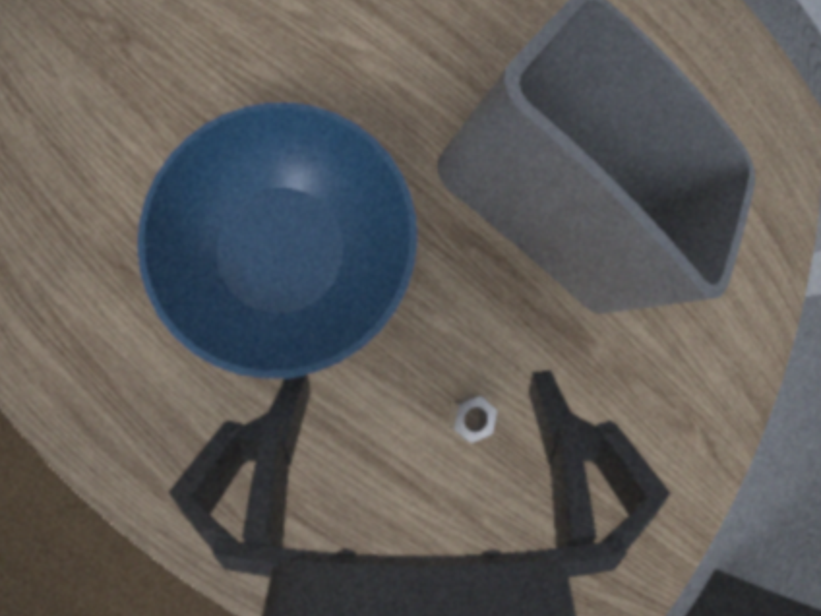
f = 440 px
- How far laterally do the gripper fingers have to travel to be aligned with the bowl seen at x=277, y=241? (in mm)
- Left 63 mm.
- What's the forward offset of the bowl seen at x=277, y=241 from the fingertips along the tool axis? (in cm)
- 4.6 cm.
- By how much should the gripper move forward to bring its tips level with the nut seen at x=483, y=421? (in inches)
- 0.7 in.
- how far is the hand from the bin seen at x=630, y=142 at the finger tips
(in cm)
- 18.1 cm.
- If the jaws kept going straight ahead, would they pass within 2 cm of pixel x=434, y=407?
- No.
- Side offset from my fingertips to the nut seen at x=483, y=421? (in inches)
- Right 1.2 in.
